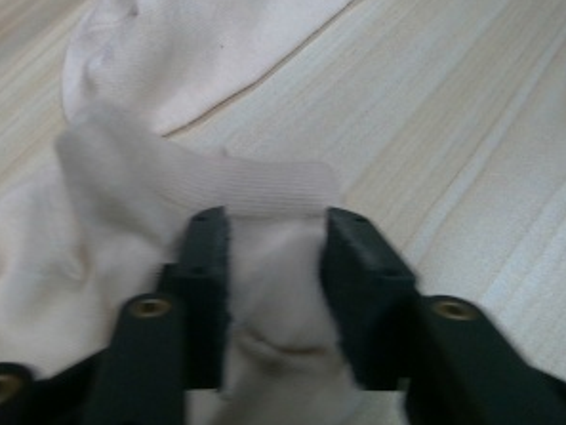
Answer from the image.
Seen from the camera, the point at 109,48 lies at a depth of 12.7 cm.
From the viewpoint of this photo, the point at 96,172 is 10.4 cm away.
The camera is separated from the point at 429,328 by 6.7 cm.
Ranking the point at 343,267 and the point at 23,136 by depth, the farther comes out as the point at 23,136.
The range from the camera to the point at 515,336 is 11.5 cm.
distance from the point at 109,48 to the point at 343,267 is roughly 10.1 cm
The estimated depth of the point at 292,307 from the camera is 9.5 cm.
